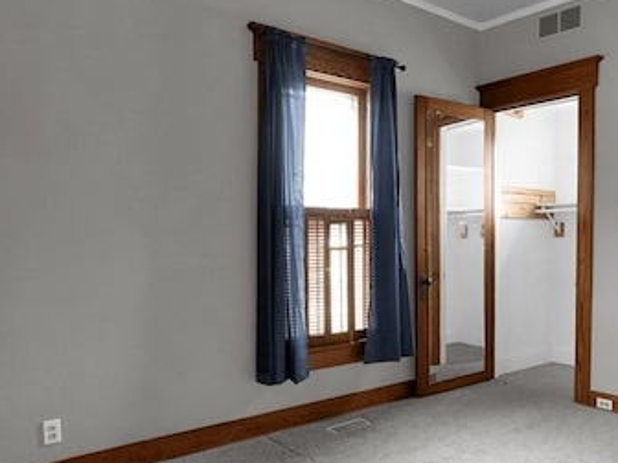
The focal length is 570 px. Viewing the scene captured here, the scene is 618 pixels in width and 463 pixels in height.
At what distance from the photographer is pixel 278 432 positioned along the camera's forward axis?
141 inches

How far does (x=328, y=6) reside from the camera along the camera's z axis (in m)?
3.86

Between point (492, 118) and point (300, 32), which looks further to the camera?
point (492, 118)

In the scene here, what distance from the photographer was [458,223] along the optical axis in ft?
15.4

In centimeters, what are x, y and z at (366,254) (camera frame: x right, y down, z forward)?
(42, 16, 399)

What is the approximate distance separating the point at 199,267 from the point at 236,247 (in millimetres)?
247

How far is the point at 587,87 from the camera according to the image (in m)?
3.80

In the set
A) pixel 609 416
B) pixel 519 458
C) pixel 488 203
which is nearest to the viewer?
pixel 519 458

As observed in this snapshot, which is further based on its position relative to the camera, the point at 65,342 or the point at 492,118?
the point at 492,118

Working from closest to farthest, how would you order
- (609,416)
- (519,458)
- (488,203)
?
(519,458)
(609,416)
(488,203)

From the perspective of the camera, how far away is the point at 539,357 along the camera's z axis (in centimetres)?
506

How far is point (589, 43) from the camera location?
12.5 feet

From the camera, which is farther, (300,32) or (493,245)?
(493,245)

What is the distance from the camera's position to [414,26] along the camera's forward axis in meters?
4.28

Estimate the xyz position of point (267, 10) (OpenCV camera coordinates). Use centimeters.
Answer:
(-23, -137, 362)

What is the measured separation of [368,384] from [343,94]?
206 centimetres

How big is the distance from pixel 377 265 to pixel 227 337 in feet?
3.67

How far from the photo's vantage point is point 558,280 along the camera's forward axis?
17.1 feet

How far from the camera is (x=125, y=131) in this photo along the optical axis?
10.4 ft

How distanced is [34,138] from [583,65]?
3427mm

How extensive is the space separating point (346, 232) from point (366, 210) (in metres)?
0.22

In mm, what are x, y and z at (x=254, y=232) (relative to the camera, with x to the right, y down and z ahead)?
(-303, 5, 3553)

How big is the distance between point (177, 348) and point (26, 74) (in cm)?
154
